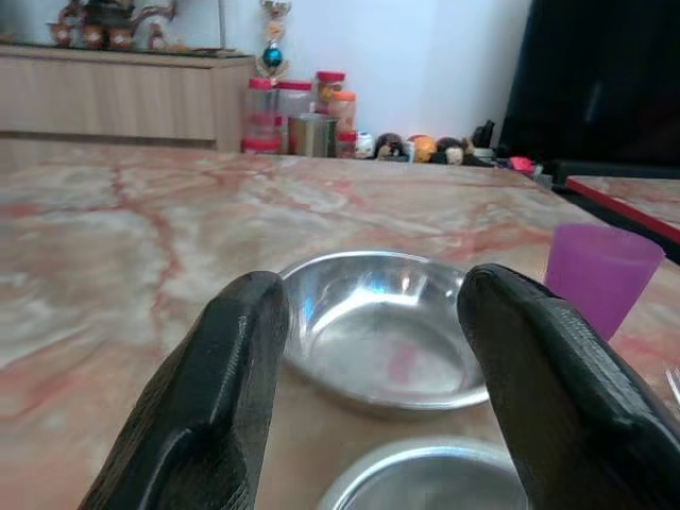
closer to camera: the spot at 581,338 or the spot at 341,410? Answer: the spot at 581,338
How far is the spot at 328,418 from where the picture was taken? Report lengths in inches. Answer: 10.0 inches
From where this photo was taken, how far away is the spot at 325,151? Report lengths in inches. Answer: 48.5 inches
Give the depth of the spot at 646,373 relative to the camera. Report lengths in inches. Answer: 12.3 inches
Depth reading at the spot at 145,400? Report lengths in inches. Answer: 2.4 inches
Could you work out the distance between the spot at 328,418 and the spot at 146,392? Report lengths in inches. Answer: 8.1 inches
